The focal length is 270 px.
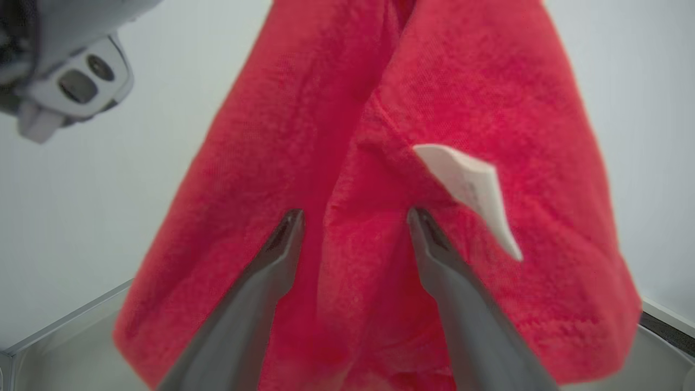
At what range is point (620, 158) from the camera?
0.406 meters

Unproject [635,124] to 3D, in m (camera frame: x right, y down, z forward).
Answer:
(0.428, -0.103, 0.378)

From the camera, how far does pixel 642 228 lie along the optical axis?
16.05 inches

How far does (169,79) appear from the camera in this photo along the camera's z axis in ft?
1.409

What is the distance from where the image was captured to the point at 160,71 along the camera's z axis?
1.381ft

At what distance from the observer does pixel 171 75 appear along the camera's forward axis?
1.409ft

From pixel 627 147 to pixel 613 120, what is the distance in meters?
0.046

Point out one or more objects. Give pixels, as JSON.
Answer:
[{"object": "white tag", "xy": [471, 190]}]

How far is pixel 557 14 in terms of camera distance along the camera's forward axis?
15.96 inches

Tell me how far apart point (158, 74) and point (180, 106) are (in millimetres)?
57

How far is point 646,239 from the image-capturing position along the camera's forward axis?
0.407 m

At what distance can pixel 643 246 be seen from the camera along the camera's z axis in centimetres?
41.3

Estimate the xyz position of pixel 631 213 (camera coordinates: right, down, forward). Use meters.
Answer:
(0.460, 0.032, 0.415)
